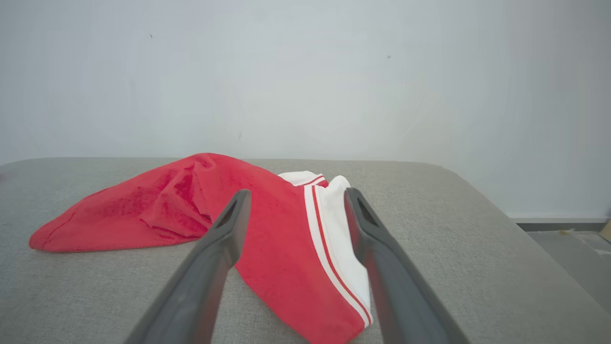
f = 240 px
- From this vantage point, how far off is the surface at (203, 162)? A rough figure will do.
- About 30 cm
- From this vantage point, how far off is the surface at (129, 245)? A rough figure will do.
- About 26 cm
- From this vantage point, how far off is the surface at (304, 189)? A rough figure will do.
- About 28 cm
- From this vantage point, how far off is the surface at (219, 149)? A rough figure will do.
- About 67 cm
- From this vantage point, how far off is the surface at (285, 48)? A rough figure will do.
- About 55 cm
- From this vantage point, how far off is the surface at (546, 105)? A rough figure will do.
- About 60 cm
